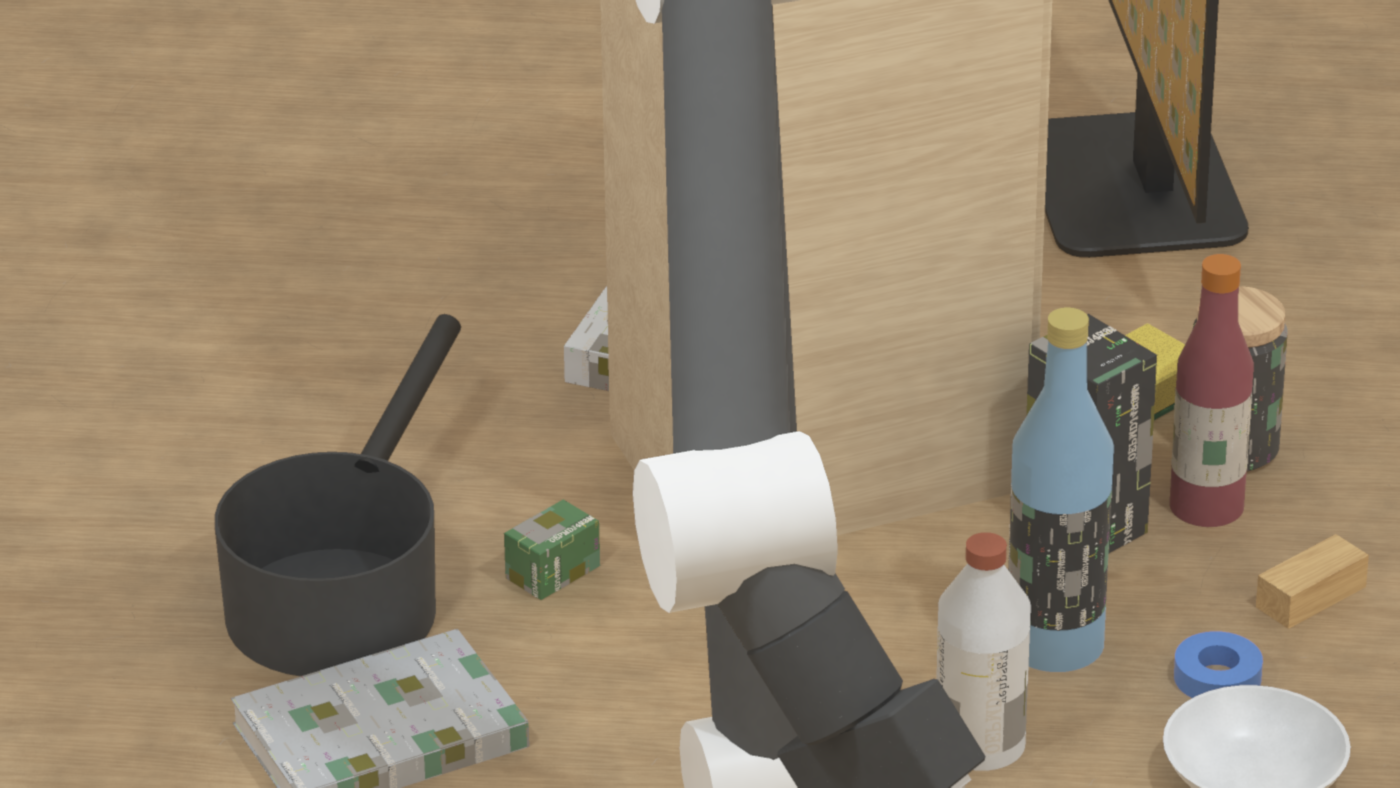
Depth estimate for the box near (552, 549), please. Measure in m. Looks like 3.88 m.
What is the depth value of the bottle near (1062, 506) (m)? Approximately 3.73 m.
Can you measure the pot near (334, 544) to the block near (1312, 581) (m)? Best guess: 0.77 m.
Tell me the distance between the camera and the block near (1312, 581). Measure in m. 3.86 m.
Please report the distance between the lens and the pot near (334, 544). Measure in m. The depth is 3.95 m.
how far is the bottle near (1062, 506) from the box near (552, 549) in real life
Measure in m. Somewhere around 0.42 m.
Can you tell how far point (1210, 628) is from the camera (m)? Its depth is about 3.86 m.
